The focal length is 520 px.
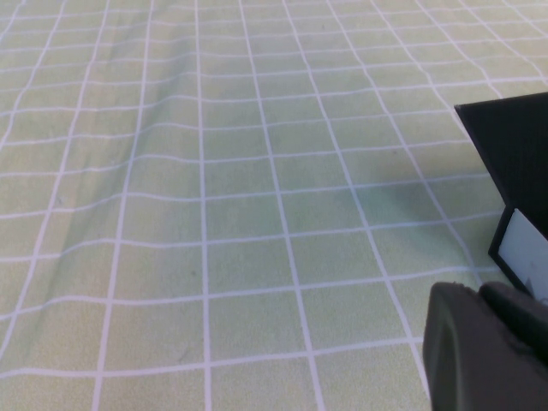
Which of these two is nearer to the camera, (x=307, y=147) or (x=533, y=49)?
(x=307, y=147)

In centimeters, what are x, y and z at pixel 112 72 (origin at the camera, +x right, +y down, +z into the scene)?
(-14.2, -12.7, 46.9)

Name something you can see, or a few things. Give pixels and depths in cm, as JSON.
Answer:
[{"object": "case", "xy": [514, 153], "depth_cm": 26.6}]

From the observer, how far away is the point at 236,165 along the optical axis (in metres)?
0.363

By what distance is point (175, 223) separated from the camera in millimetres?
320

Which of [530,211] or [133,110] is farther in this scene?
[133,110]

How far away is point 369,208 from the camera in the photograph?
32.7 cm

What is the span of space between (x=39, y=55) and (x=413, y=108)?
1.153 feet

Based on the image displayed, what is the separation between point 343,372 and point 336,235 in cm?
9.1

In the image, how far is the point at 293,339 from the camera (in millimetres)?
257

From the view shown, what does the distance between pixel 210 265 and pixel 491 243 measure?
0.518 feet

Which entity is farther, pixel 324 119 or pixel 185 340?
pixel 324 119

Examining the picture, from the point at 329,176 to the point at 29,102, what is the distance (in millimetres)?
262

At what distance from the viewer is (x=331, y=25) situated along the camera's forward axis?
1.760 ft

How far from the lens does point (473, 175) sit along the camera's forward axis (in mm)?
348

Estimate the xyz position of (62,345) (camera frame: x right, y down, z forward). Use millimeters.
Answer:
(-103, 66, 258)

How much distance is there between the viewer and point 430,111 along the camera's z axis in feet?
1.341

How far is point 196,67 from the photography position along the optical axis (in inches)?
18.58
